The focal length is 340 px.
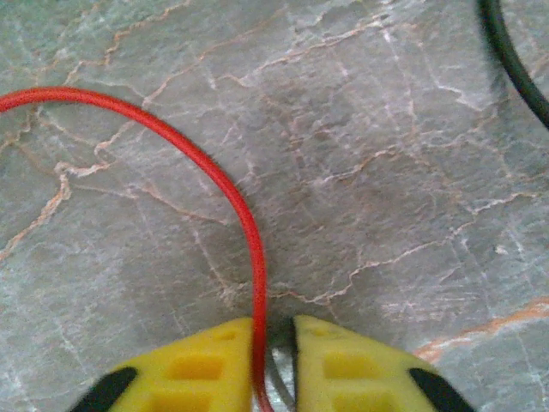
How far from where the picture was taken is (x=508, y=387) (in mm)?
94

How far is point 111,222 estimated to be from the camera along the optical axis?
90 mm

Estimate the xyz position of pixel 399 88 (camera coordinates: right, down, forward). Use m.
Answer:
(0.031, -0.028, 0.080)

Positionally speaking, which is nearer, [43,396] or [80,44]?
[80,44]

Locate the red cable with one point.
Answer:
(232, 193)

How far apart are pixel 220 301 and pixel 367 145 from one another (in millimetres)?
57

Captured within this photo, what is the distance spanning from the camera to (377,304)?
91mm

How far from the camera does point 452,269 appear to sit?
88mm

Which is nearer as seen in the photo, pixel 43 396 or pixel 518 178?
pixel 518 178

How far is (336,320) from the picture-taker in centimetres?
9.2

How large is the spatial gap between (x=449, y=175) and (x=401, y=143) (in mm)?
15

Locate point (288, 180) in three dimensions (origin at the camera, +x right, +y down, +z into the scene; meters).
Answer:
(0.005, -0.007, 0.085)

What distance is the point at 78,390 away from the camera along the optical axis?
101 millimetres

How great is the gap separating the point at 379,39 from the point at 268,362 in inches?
3.51

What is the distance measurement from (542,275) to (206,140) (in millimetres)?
93

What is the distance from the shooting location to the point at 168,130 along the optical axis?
8.3 cm

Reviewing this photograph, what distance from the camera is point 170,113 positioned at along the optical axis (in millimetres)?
83
